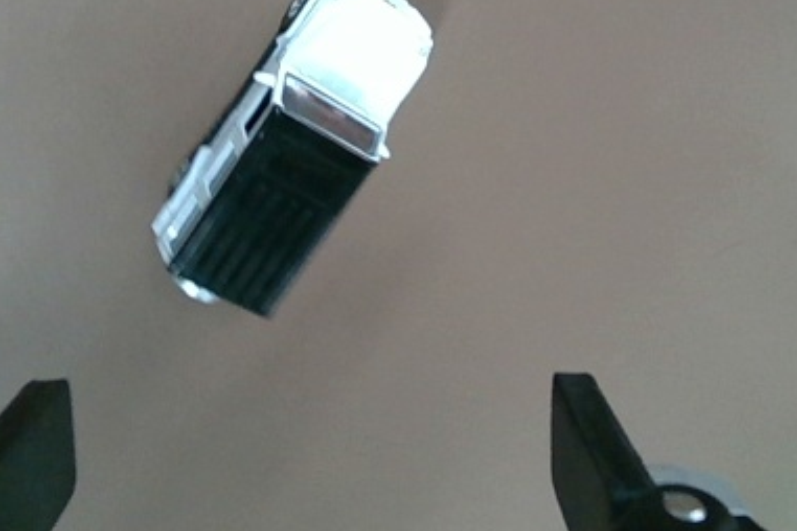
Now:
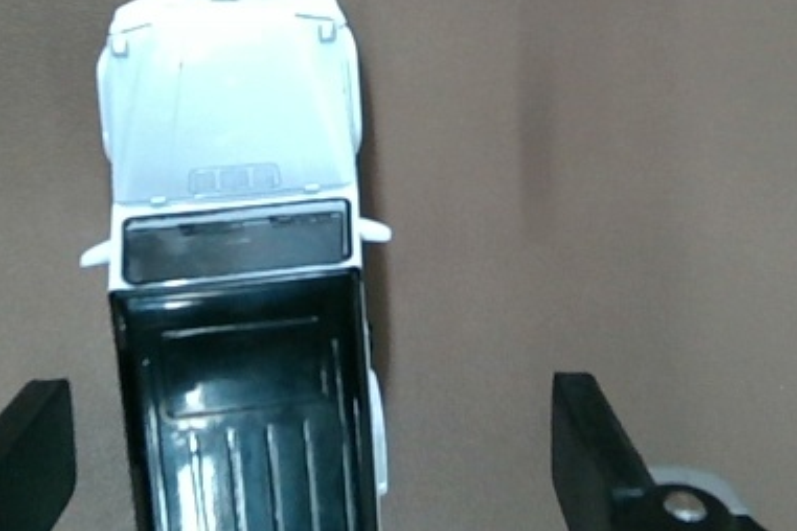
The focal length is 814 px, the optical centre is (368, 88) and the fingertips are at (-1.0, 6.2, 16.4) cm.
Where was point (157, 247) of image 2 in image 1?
[294, 96]
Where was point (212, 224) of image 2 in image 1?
[322, 100]
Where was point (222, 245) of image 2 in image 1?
[322, 111]
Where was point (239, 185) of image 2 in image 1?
[342, 91]
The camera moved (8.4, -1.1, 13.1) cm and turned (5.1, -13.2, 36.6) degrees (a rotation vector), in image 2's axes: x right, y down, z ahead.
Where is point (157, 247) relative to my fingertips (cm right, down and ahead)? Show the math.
In image 1: (294, 96)
Lens distortion: small
With the camera's turn undone = (294, 96) rotated by (-5.1, 13.2, -36.6) degrees = (513, 149)
Shift in x = 513 − 157 = 356 px
Pixels from centre = 513 − 368 = 145 px
Depth = (focal length × move right − pixels from centre × move ahead) ÷ shift = (814 × 8.4 − 145 × 13.1) ÷ 356 = (6837.6 − 1899.5) ÷ 356 = 4938.1 ÷ 356 = 13.9 cm
Right of the camera = (x − centre x) × depth ÷ focal length = (157 − 368) × 13.9 ÷ 814 = -3.6 cm
Down from the camera = (y − centre y) × depth ÷ focal length = (247 − 88) × 13.9 ÷ 814 = 2.7 cm
Offset = (right, down, depth) − fingertips = (-3.6, 2.7, 13.9) − (-1.0, 6.2, 16.4) = (-2.6, -3.5, -2.5) cm
If I closed now, would that point be between the fingertips? no
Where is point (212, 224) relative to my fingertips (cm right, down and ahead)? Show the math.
In image 1: (322, 100)
Lens distortion: small
With the camera's turn undone = (322, 100) rotated by (-5.1, 13.2, -36.6) degrees = (538, 136)
Shift in x = 538 − 212 = 326 px
Pixels from centre = 538 − 368 = 170 px
Depth = (focal length × move right − pixels from centre × move ahead) ÷ shift = (814 × 8.4 − 170 × 13.1) ÷ 326 = (6837.6 − 2227) ÷ 326 = 4610.6 ÷ 326 = 14.1 cm
Right of the camera = (x − centre x) × depth ÷ focal length = (212 − 368) × 14.1 ÷ 814 = -2.7 cm
Down from the camera = (y − centre y) × depth ÷ focal length = (224 − 88) × 14.1 ÷ 814 = 2.4 cm
Offset = (right, down, depth) − fingertips = (-2.7, 2.4, 14.1) − (-1.0, 6.2, 16.4) = (-1.7, -3.8, -2.3) cm
If I closed now, would that point be between the fingertips? no
